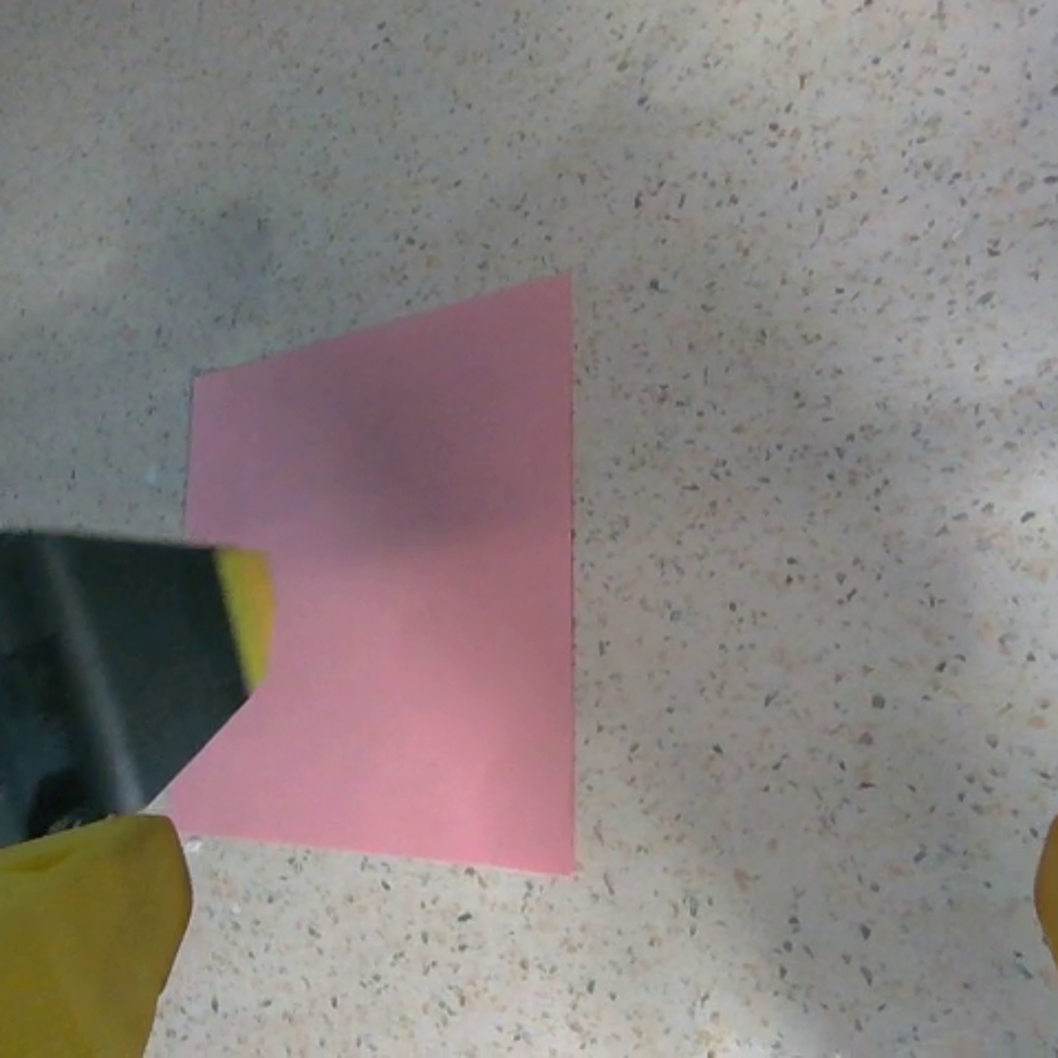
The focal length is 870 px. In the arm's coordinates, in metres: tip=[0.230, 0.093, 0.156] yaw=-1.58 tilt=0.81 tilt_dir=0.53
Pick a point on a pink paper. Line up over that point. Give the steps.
Pink paper: pixel (395, 461)
Where the gripper would land: (887, 776)
Error right in the image ≈ -0.166 m
Error up in the image ≈ 0.109 m
Image right, in the arm's axes = (cos(yaw), sin(yaw)) = (cos(-1.58), sin(-1.58)) = (-0.009, -1.000)
Image up, in the arm's axes = (-sin(yaw), cos(yaw)) = (1.000, -0.009)
Move = error right × image right + error up × image up = -0.166 × (-0.009, -1.000) + 0.109 × (1.000, -0.009) = (0.110, 0.165) m
New position = tip + move = (0.230, 0.093) + (0.110, 0.165) = (0.340, 0.258) m
Length of the move = √(0.110² + 0.165²) = 0.198 m
Already lined up (within 0.02 m)? 0.198 ≥ 0.02, so no
